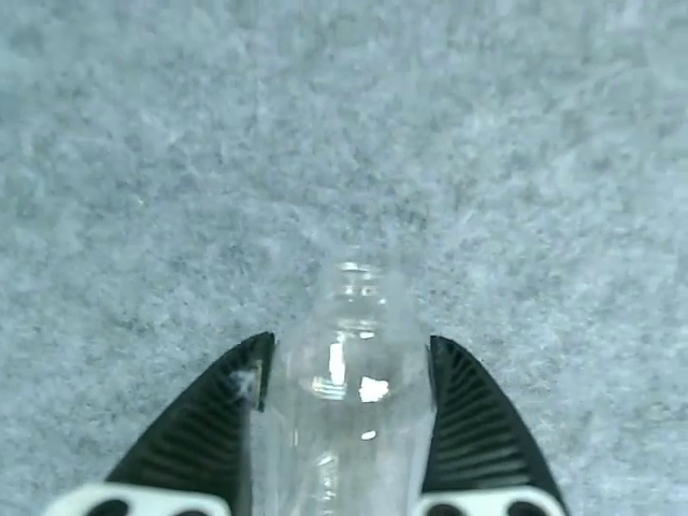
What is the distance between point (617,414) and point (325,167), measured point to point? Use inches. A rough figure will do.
about 4in
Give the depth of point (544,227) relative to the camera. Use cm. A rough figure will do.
about 12cm
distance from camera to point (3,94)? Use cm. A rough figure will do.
about 11cm
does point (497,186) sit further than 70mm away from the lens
yes
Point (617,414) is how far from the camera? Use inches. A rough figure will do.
about 6in
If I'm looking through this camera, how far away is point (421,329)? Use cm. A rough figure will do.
about 13cm
